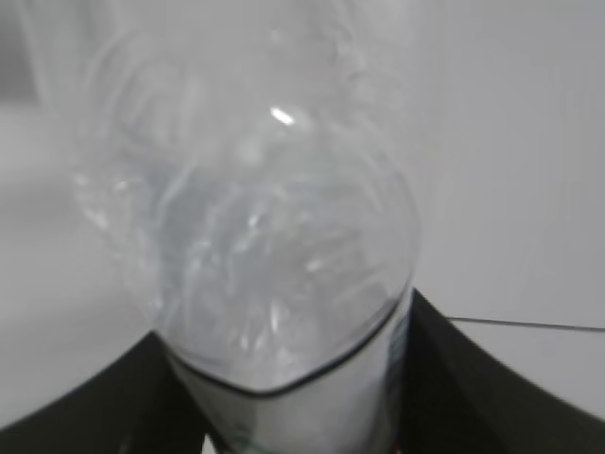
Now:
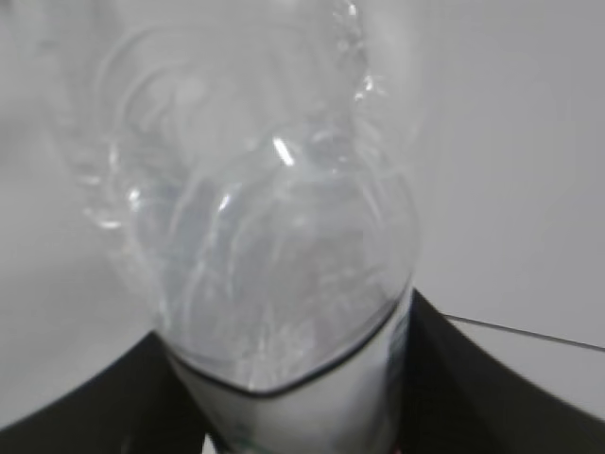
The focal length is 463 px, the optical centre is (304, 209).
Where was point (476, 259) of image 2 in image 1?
[526, 260]
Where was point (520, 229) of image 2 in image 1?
[565, 223]
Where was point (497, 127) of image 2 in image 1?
[521, 124]
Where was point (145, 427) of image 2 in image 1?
on the gripper
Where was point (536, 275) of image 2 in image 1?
[591, 268]
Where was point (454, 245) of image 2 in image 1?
[499, 249]
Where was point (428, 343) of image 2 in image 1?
on the gripper
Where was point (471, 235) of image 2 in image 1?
[515, 236]
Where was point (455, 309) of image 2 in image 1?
[513, 315]
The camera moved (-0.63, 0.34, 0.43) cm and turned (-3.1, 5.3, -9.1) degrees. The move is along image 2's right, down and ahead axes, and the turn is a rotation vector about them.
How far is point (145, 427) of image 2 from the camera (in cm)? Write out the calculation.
In image 1: it moves with the camera, so can't triangulate
Estimated depth: about 6.4 cm
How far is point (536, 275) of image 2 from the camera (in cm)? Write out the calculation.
In image 1: (591, 268)
Lens distortion: small
Corrected for the turn = (591, 268) rotated by (3.1, -5.3, 9.1) degrees = (523, 279)
Shift in x = 523 - 536 = -13 px
Pixels from centre = 523 - 304 = 219 px
Depth = (focal length * move right - pixels from centre * move ahead) / shift = (463 * (-0.63) - 219 * 0.43) / (-13) = (-291.69 - 94.17) / (-13) = -385.86 / (-13) = 29.7 cm
